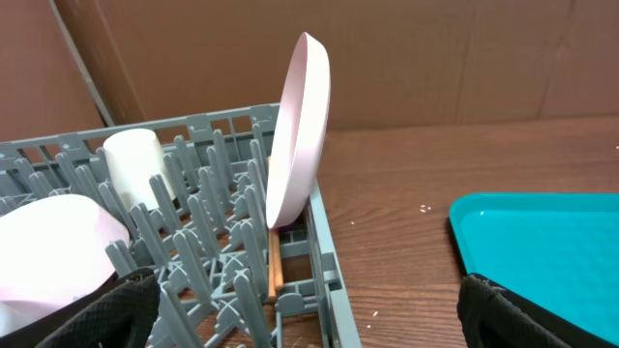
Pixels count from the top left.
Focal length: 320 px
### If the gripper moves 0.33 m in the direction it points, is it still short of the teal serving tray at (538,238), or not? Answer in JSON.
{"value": false}

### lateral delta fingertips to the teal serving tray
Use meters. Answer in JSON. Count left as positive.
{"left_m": -0.233}

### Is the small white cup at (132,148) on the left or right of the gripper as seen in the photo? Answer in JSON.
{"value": "left"}

